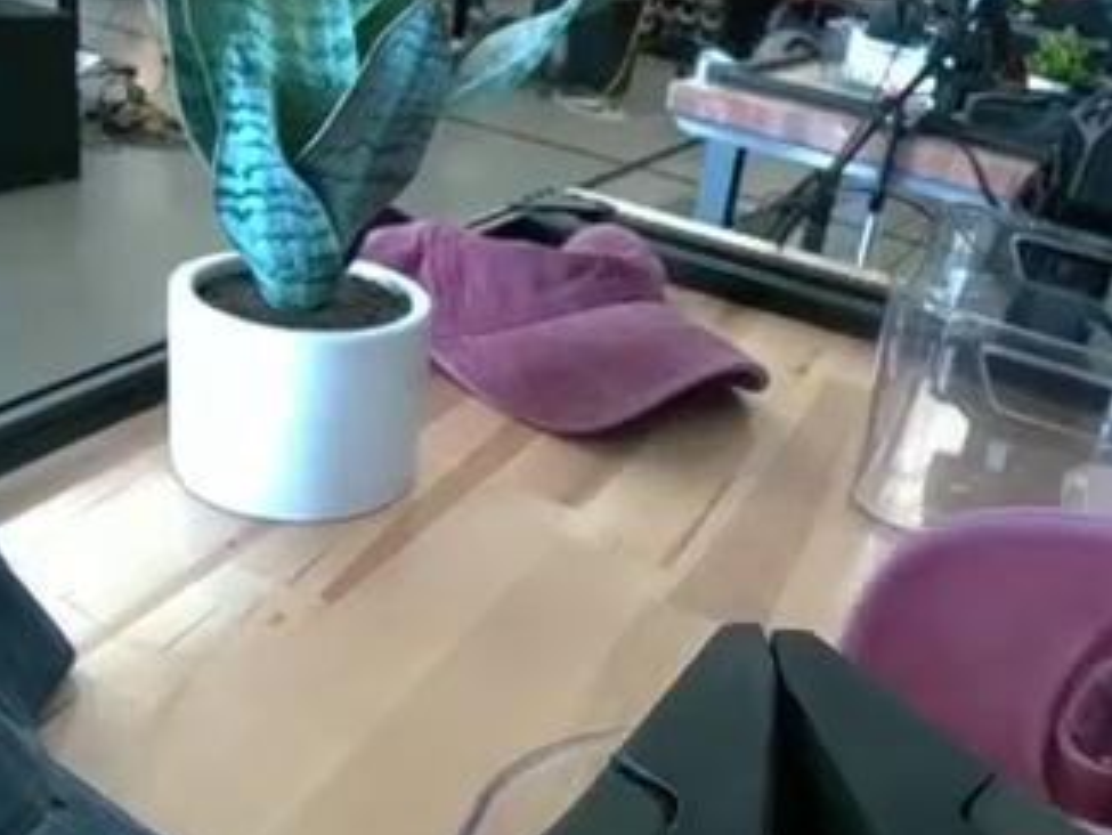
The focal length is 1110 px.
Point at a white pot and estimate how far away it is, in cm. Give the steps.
Pixel: (292, 402)
Edges: (169, 381), (421, 399)
Size in pixels = √((421 − 169)² + (399 − 381)²) = 253 px
Physical size ≈ 9.2 cm
Depth = focal length × physical size ÷ size in pixels = 1110 × 9.2 ÷ 253 = 40.4 cm
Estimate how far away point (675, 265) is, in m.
0.80
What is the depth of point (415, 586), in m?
0.40
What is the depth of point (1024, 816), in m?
0.07
